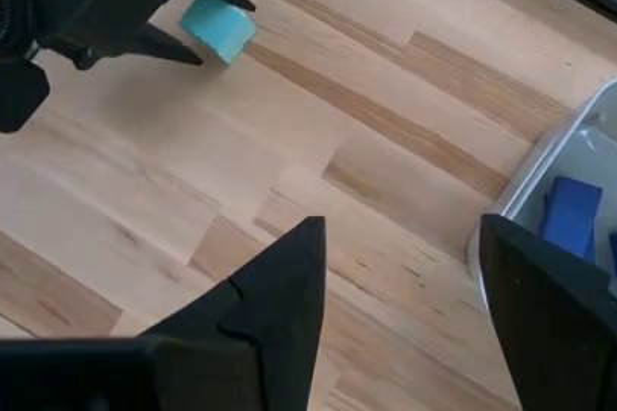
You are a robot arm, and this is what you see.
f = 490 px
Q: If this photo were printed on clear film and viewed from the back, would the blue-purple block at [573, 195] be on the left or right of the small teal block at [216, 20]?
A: Left.
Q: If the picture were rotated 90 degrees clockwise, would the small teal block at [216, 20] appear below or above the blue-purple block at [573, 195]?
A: Above.
